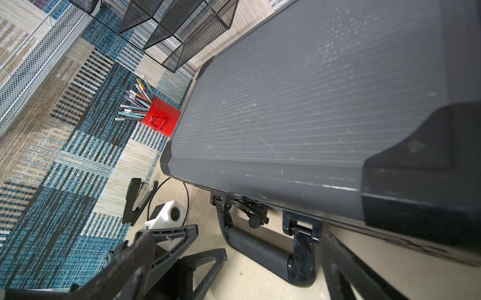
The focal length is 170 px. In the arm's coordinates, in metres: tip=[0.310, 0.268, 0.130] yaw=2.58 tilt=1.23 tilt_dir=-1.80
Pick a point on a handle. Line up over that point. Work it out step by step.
Handle: at (260, 249)
Going straight down, the gripper lands at: (308, 259)
Offset right in the picture ~ -0.057 m
Offset up in the picture ~ 0.013 m
Picture right, in the arm's axes = (cos(yaw), sin(yaw)) = (cos(2.58), sin(2.58)) = (-0.846, 0.533)
Picture up, in the arm's axes = (-sin(yaw), cos(yaw)) = (-0.533, -0.846)
Move = offset right * picture right + offset up * picture up = -0.057 * (-0.846, 0.533) + 0.013 * (-0.533, -0.846) = (0.041, -0.041) m
New position = tip + move = (0.310, 0.268) + (0.041, -0.041) = (0.351, 0.227) m
Length of the move = sqrt(0.041**2 + (-0.041)**2) = 0.058 m
Lined up to begin with (within 0.02 m)? 0.058 >= 0.02, so no
